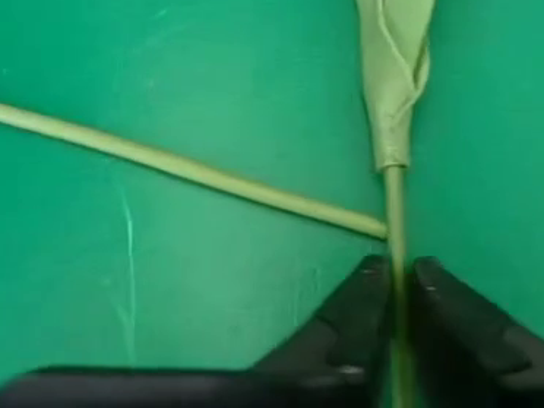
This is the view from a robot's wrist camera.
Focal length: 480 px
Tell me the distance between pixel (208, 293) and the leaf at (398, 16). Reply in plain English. The direct distance between pixel (208, 293) and the leaf at (398, 16) works out to 0.082 meters.
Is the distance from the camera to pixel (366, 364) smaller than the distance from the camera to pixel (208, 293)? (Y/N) Y
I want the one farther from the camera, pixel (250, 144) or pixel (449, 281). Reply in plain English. Comparing how far pixel (250, 144) and pixel (449, 281) are from the camera, the farther is pixel (250, 144).
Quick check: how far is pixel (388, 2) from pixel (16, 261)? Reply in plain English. Taking depth into account, pixel (388, 2) and pixel (16, 261) are 0.109 meters apart.
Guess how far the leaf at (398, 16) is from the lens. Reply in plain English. From the lens, the leaf at (398, 16) is about 0.117 meters away.
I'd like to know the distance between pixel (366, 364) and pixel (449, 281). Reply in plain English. Pixel (449, 281) lies at a distance from pixel (366, 364) of about 0.034 meters.
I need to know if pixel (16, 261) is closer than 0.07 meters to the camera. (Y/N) N
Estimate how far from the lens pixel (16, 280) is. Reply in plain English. The picture puts pixel (16, 280) at a depth of 0.117 meters.
